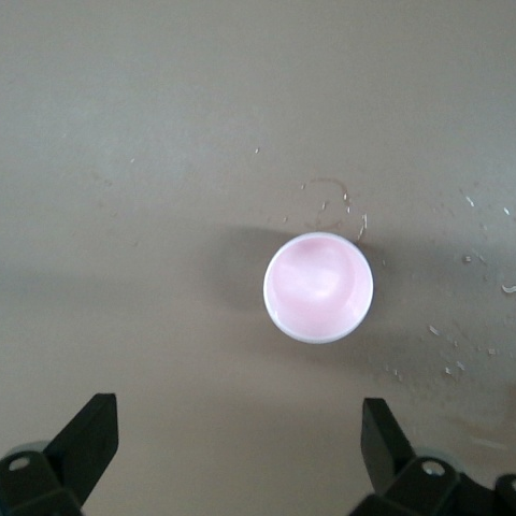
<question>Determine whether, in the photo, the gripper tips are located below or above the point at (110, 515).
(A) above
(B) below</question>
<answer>A</answer>
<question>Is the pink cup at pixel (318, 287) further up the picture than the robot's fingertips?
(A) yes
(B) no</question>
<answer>A</answer>
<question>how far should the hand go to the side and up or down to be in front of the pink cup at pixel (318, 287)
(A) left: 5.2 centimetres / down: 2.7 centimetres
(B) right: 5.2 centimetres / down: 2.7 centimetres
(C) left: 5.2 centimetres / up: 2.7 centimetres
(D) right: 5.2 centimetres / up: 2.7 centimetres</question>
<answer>D</answer>
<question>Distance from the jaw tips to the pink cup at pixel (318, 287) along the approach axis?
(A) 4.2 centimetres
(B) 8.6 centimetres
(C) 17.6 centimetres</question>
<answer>C</answer>
